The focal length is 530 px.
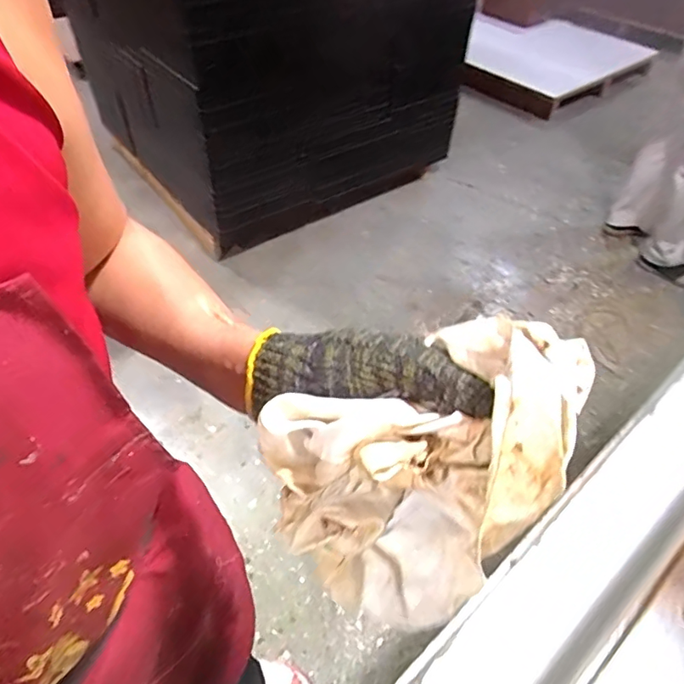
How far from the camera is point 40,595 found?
222mm

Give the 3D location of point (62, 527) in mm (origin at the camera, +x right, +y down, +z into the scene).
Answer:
(-113, 75, 216)

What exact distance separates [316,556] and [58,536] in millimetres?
1126

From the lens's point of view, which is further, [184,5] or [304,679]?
[184,5]

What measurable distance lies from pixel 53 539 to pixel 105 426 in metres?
0.048

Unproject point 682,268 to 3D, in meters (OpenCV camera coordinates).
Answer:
(1.242, -0.267, 1.949)

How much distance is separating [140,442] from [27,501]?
0.190ft

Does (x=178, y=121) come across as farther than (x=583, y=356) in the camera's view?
Yes

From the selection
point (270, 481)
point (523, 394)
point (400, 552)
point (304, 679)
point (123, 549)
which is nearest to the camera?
point (523, 394)

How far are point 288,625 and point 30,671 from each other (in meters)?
1.059

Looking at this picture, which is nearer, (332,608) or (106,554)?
(106,554)

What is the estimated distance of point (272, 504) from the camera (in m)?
1.380

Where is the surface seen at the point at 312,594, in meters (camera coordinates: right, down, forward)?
(-0.068, 0.582, 1.226)

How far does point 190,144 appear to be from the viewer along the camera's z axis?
5.762 ft

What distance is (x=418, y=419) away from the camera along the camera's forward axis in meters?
0.254

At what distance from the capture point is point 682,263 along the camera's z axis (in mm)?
1905

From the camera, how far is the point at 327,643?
3.780ft

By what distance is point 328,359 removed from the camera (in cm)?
27.7

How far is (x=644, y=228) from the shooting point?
2.001 meters

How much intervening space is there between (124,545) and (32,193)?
188 millimetres

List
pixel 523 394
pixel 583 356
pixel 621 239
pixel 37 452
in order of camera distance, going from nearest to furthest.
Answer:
1. pixel 37 452
2. pixel 523 394
3. pixel 583 356
4. pixel 621 239

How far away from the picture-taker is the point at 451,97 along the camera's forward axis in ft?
7.541

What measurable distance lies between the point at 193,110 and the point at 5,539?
1.687 meters
